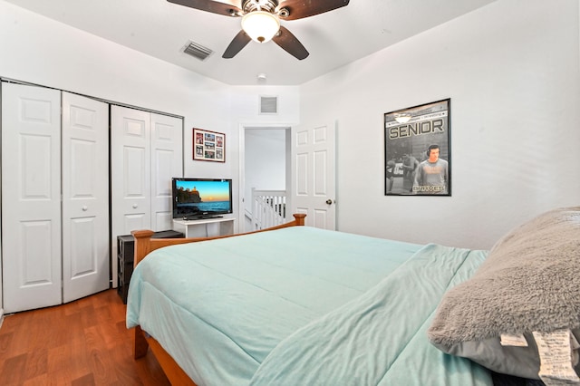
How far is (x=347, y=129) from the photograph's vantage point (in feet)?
10.6

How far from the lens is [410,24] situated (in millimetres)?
2455

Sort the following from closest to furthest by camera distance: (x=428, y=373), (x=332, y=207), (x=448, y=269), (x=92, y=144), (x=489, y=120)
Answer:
(x=428, y=373) → (x=448, y=269) → (x=489, y=120) → (x=92, y=144) → (x=332, y=207)

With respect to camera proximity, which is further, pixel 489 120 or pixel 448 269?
pixel 489 120

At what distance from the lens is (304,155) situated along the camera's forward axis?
3.65 meters

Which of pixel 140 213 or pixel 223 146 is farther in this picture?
pixel 223 146

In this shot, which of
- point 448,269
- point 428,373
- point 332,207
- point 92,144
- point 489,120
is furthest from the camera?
point 332,207

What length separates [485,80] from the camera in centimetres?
221

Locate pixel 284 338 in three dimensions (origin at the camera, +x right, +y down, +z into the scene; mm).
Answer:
(-15, 365, 632)

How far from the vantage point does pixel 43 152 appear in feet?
7.50

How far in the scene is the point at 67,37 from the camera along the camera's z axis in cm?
244

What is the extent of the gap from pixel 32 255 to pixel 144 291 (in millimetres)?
1888

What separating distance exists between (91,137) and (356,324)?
305 centimetres

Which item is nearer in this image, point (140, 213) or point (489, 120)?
point (489, 120)

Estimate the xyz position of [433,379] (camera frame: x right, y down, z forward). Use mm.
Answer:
(273, 355, 480)

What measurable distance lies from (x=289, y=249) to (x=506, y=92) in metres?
2.24

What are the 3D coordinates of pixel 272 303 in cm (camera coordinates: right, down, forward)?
(-6, 35, 80)

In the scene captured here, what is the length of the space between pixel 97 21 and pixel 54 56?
0.52 m

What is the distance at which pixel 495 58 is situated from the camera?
7.08ft

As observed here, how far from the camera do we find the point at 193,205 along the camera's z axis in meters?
3.12

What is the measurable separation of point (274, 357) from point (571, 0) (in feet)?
9.88

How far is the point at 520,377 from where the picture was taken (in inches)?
18.6

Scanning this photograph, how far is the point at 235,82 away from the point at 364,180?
92.5 inches
